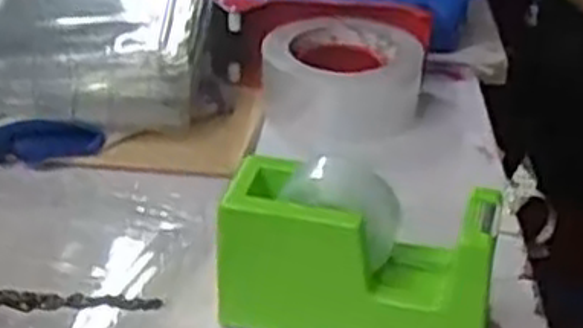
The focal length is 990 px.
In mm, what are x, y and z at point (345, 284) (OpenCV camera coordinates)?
(25, 56, 466)

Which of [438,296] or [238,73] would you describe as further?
[238,73]

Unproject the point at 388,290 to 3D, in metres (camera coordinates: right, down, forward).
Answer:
(0.045, 0.059, 0.469)

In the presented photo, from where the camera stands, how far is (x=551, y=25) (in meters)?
1.211

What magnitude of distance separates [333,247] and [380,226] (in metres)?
0.024

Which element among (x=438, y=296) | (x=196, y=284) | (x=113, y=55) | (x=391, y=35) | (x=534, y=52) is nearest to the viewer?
(x=438, y=296)

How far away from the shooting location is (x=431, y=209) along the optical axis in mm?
685

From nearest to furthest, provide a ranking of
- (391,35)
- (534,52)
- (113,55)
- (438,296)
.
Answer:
(438,296) → (113,55) → (391,35) → (534,52)

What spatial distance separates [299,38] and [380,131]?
0.321 feet

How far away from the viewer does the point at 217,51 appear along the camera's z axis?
73.8cm

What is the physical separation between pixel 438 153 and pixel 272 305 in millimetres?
229

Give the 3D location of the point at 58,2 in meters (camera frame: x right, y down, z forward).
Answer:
(-0.179, -0.125, 0.754)

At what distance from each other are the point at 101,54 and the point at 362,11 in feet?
0.656

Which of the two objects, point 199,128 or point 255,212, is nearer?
point 255,212

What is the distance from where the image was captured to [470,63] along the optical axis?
78.4 centimetres

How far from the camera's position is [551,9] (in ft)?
3.824

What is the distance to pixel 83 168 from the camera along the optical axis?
632 millimetres

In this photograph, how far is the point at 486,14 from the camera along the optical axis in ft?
2.639

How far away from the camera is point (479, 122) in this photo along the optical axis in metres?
0.702

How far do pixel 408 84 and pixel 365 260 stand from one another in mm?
254

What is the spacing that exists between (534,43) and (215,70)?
0.632 m

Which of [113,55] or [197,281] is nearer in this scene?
[197,281]

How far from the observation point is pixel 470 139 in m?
0.685
